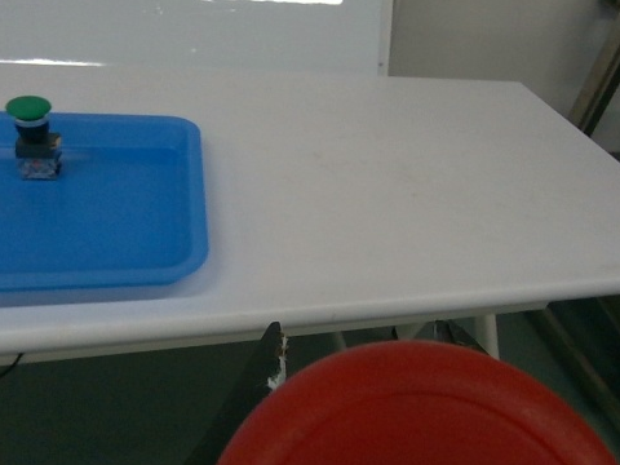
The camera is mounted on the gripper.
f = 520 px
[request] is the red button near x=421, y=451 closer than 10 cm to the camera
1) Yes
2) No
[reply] 1) Yes
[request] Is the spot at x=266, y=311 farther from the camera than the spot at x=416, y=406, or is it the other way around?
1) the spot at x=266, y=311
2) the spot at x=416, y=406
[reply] 1) the spot at x=266, y=311
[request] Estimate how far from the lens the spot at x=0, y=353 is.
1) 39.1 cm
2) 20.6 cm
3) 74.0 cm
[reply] 1) 39.1 cm
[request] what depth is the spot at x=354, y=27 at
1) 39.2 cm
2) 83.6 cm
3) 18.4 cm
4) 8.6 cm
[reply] 2) 83.6 cm
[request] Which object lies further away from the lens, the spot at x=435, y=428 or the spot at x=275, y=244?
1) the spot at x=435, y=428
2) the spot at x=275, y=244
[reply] 2) the spot at x=275, y=244
